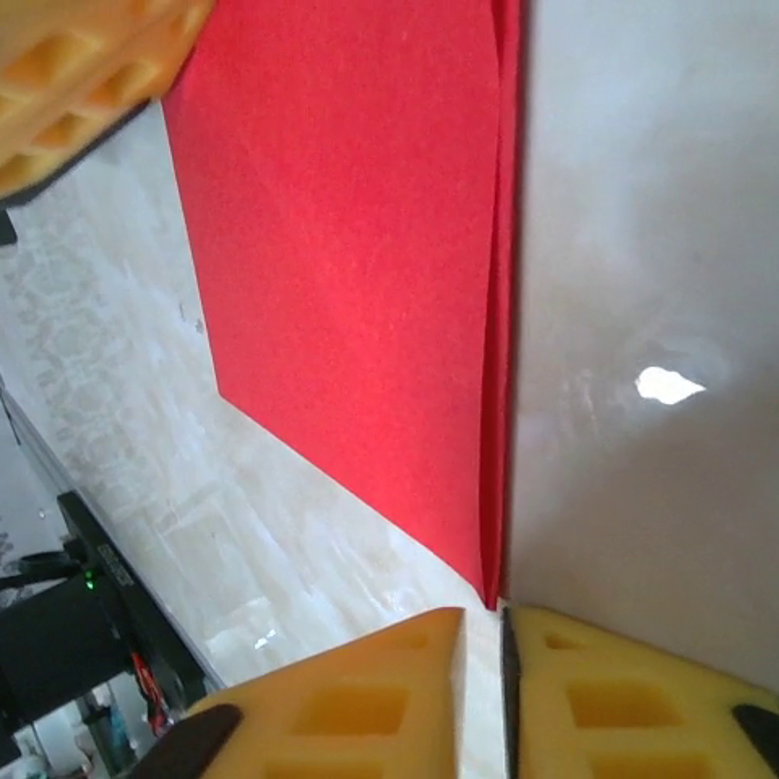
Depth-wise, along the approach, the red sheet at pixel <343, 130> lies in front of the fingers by 24 millimetres.
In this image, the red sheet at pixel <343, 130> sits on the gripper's left.
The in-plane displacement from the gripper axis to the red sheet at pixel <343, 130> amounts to 20 millimetres left and 67 millimetres up.
